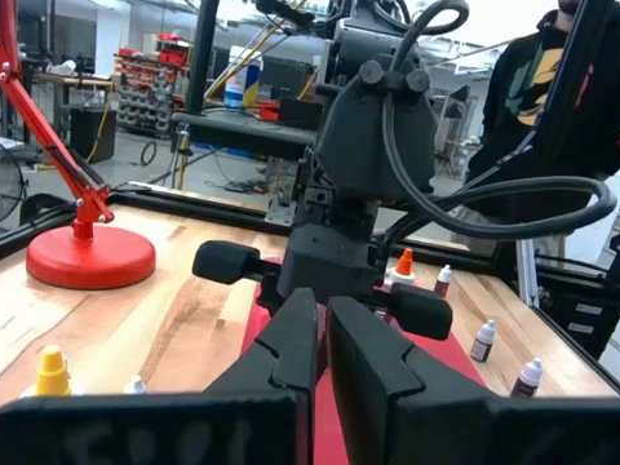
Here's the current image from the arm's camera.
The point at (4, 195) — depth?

Approx. 2130 mm

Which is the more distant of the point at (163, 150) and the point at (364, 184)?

The point at (163, 150)

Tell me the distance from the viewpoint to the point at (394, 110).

Approx. 228 mm

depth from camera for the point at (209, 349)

Approx. 392 mm

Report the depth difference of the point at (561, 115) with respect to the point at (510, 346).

Approx. 144 mm

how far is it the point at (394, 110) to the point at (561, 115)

Approx. 578 mm

